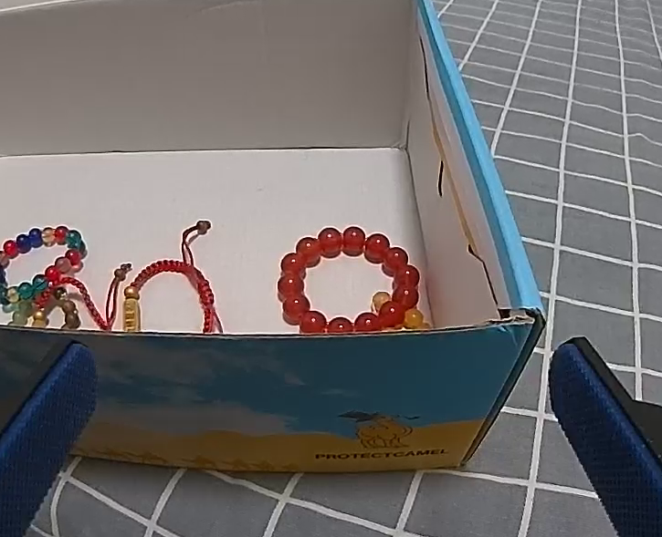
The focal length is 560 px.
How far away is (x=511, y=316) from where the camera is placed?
156 mm

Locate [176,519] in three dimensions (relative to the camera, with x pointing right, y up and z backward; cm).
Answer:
(-6.5, -10.9, -21.7)

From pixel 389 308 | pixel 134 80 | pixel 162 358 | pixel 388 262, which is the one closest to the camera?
pixel 162 358

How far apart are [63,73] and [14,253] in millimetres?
123

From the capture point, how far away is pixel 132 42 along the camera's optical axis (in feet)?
1.02

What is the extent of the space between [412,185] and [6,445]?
0.31 m

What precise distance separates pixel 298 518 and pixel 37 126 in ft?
1.03

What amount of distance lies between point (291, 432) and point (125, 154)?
0.26 meters

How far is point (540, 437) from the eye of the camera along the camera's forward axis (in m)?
0.23

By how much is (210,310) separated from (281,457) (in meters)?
0.09

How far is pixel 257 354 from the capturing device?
0.504 ft

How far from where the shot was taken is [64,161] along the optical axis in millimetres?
368

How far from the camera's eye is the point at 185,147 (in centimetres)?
37.2

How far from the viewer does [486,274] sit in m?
0.19

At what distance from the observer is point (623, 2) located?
1.978 feet

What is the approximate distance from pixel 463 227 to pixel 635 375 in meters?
0.13

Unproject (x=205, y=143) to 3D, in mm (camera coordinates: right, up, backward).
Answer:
(-86, 84, -370)

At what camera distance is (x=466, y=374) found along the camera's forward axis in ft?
0.55

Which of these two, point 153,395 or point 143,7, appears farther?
point 143,7

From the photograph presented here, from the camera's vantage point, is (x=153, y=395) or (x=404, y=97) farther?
(x=404, y=97)

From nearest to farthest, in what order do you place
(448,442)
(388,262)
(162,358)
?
(162,358) → (448,442) → (388,262)

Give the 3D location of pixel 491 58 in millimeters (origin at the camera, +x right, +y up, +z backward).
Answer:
(149, 189, -474)

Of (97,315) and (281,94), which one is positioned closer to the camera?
(97,315)
